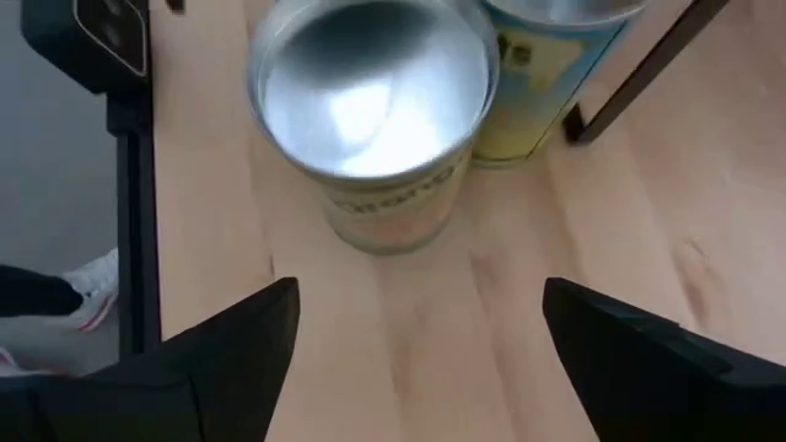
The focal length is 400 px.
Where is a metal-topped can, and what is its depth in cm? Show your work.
Pixel: (375, 69)
Endpoints: (262, 127), (478, 127)
Span in the image = 478 - 262 = 216 px
Real span ≈ 5.5 cm
Distance from the camera = focal length × real span / span in the image = 400 × 5.5 / 216 = 10.2 cm
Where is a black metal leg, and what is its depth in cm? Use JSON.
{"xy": [582, 133], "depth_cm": 19.3}
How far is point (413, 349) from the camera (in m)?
0.179
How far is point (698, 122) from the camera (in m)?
0.202
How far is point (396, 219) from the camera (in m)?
0.134
